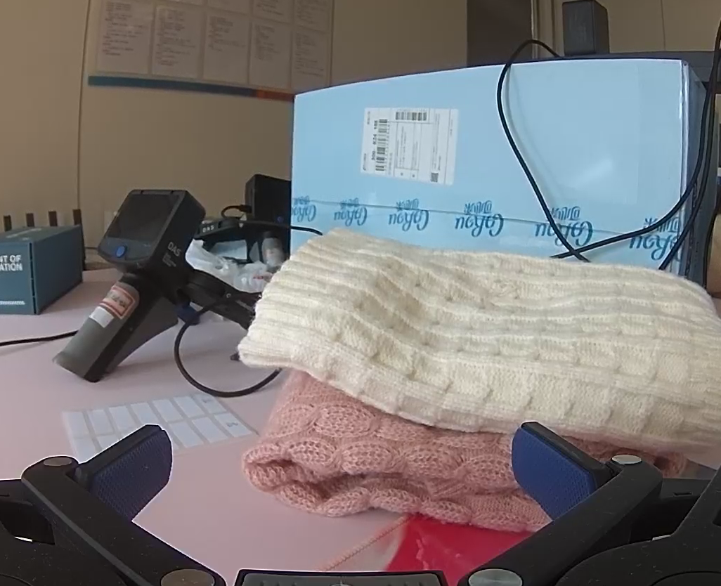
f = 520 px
Q1. Measure the surface at (362, 39) to the surface at (545, 128), straight line.
A1. 2.404 metres

Q2. Measure the surface at (165, 576) to the surface at (249, 23), straight line.
A2. 2.370 metres

Q3. Measure the surface at (350, 58) to the surface at (586, 545), straight line.
A3. 2.692 metres

